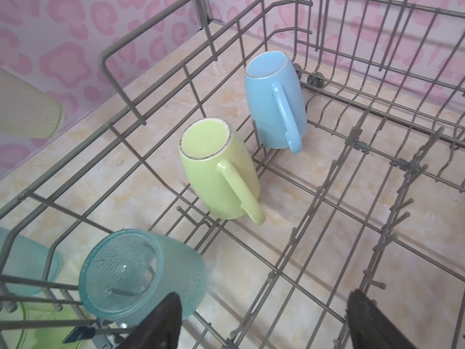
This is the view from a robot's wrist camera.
**Could you tell me whether the light-blue mug at <276, 105> would fit into a gap 10 centimetres wide? Write 1 for yes and 0 for no.**
1

**closer one? the cup at <139, 266> / the yellow-green mug at <218, 167>**
cup

**What's the distance from my viewpoint to the light-blue mug at <276, 105> (cm)? Roughly is fine. Digits only.**
27

